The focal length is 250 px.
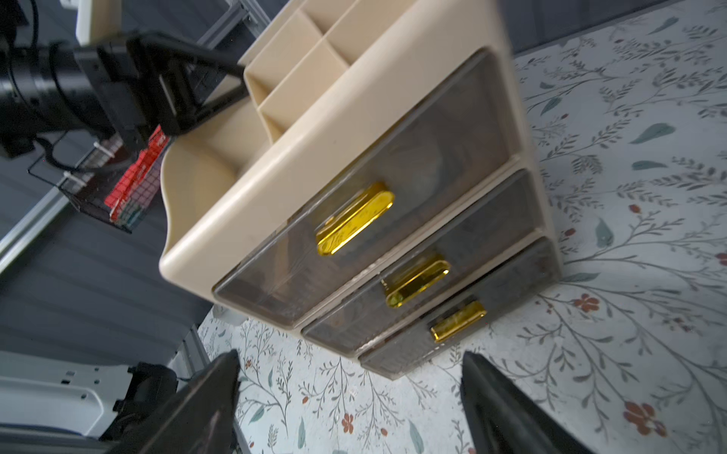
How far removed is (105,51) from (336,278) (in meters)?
0.210

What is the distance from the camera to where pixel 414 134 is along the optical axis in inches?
4.76

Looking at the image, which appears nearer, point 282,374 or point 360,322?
point 360,322

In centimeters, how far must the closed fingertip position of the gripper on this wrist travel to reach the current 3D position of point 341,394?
26.2

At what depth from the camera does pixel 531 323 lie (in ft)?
0.771

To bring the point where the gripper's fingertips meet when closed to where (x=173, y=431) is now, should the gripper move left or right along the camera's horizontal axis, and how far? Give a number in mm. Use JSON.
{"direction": "left", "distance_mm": 43}

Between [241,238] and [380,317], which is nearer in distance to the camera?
[241,238]

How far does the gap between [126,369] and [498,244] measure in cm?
49.2

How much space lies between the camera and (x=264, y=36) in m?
0.206

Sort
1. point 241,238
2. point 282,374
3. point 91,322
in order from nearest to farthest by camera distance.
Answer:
1. point 241,238
2. point 282,374
3. point 91,322

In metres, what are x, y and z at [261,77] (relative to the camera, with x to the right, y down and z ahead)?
(-0.073, -0.108, 0.203)

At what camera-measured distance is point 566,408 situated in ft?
0.638

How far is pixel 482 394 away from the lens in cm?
8.5

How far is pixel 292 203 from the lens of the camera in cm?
12.7

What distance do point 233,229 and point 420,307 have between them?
15.1 centimetres

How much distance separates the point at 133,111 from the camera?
190 mm

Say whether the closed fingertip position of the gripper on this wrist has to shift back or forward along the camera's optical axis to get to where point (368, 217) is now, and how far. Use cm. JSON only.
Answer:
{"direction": "forward", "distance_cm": 3.9}

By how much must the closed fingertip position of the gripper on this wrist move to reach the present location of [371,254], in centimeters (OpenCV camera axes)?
(1.1, -3.2, 6.8)

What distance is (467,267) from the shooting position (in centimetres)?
19.0

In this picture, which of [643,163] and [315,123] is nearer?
[315,123]

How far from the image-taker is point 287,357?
1.315 feet

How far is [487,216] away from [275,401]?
0.377 meters

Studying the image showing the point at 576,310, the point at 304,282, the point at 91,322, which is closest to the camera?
the point at 304,282

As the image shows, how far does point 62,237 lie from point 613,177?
2.904 ft

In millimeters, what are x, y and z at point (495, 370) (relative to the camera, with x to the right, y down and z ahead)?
(47, 45, 84)

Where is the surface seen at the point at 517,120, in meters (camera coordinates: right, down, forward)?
(0.082, -0.047, 0.126)
